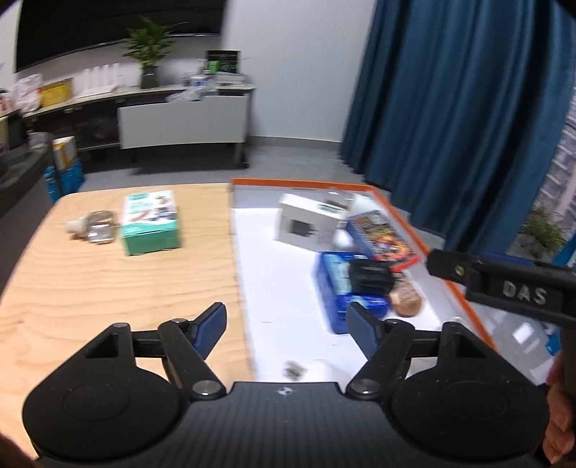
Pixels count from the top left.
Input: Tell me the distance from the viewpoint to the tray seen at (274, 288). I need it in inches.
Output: 11.1 inches
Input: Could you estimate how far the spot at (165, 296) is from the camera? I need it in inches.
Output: 9.9 inches
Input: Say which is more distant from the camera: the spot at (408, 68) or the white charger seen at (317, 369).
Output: the spot at (408, 68)
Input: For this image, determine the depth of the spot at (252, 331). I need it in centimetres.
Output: 24.0 centimetres
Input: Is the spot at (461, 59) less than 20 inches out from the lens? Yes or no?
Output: no
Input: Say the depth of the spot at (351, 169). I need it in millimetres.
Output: 1642 millimetres
